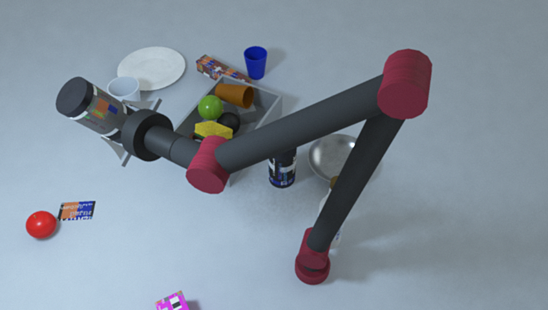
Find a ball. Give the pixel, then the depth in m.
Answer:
(229,121), 1.243 m

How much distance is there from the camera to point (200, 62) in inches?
56.51

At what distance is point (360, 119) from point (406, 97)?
0.07m

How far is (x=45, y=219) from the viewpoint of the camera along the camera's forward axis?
105.9cm

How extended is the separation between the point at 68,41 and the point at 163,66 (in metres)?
0.38

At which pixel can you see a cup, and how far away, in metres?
(258, 66), 1.392 metres

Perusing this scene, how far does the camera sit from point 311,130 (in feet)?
1.97

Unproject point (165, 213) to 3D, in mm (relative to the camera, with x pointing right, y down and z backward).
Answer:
(-269, 145, -1133)

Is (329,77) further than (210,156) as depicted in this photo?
Yes

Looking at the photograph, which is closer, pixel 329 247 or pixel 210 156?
pixel 210 156

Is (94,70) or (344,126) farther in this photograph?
(94,70)

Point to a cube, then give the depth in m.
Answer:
[246,115], 1.291 m

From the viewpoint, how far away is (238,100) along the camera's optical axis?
4.102 ft

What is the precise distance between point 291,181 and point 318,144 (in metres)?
0.14

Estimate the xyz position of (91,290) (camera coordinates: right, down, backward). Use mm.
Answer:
(-404, 299, -1008)

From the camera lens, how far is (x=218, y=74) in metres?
1.41

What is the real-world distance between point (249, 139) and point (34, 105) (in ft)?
3.33

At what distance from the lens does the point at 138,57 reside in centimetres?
150.0

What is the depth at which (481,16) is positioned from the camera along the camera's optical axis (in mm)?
1660

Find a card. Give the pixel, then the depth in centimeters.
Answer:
[76, 210], 113.7 centimeters

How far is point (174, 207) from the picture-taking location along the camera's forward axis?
1.14 meters
